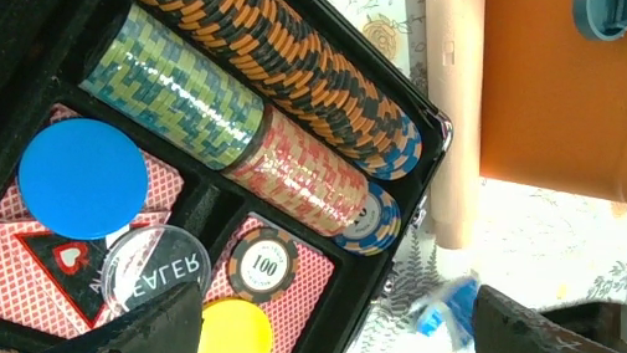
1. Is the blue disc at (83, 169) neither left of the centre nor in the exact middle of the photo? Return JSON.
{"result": "no"}
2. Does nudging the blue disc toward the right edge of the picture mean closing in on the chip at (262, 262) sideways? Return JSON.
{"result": "yes"}
